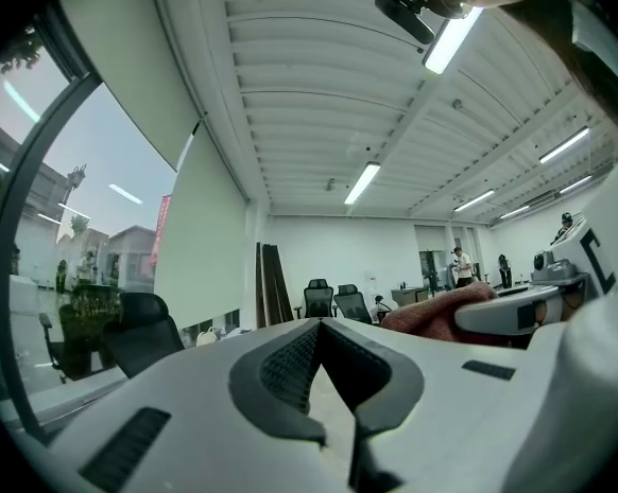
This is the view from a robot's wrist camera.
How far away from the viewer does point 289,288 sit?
357 cm.
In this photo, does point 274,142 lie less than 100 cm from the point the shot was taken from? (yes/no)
no
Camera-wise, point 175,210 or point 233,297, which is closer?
Point 175,210 is closer to the camera.
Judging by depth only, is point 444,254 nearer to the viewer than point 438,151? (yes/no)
no
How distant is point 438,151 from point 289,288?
It comes to 395 cm.
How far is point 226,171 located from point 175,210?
Close to 115 cm.
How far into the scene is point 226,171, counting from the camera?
Around 192 cm.
